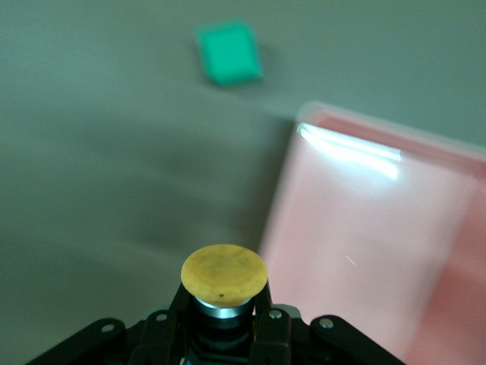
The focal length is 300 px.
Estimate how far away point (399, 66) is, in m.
0.328
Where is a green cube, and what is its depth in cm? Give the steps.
Position in the image: (226, 45)
Opposite edges: (222, 23), (236, 83)
Size in the image = sqrt((236 - 222)^2 + (83 - 23)^2) = 62 px
Physical size ≈ 6.1 cm
Distance = focal length * physical size / size in the image = 300 * 6.1 / 62 = 29.5 cm
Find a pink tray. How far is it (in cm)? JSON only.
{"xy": [375, 237], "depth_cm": 35.9}
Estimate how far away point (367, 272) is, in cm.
36.7
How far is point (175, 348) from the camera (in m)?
0.103
